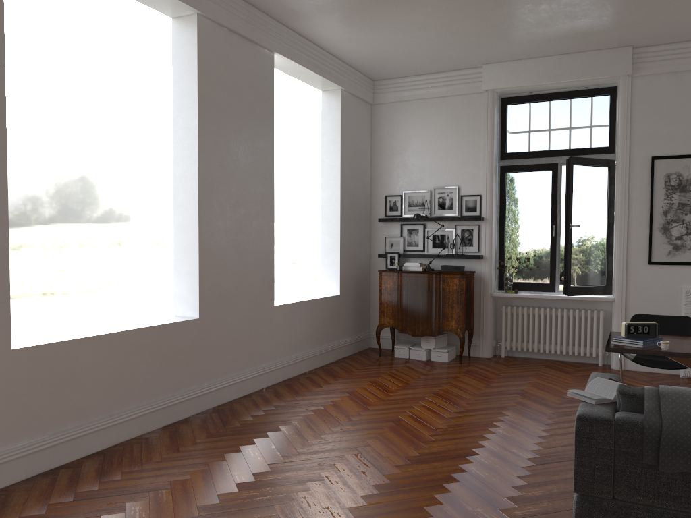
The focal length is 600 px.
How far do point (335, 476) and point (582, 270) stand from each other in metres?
4.95

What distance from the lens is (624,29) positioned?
6712mm

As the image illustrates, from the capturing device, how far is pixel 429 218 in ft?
27.3

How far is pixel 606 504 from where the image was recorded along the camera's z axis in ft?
10.6

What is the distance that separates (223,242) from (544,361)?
15.6 ft

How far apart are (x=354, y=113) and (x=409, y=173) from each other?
1.16 m

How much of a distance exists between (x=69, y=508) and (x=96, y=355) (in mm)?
1250

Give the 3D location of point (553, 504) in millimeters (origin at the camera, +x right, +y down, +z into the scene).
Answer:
(1264, 1411, 3634)

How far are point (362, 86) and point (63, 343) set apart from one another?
5.78 meters

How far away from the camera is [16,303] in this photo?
62.9ft

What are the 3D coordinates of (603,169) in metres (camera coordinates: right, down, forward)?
(3.32, -1.32, 7.70)

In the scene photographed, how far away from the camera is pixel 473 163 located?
27.2 feet

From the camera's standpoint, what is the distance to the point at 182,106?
5525mm

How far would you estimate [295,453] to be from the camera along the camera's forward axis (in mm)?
4486

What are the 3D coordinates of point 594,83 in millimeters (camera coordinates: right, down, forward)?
(3198, -2429, 7695)

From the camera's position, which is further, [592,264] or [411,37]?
[592,264]

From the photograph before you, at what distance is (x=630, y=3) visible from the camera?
19.6ft

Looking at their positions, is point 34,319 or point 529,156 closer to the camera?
point 529,156

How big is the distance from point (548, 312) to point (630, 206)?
170 cm

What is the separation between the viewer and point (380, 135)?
888 centimetres

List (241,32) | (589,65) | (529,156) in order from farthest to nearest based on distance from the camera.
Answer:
(529,156)
(589,65)
(241,32)

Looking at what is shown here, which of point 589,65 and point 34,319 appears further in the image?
point 34,319

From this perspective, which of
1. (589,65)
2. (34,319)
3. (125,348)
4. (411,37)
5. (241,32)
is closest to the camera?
(125,348)
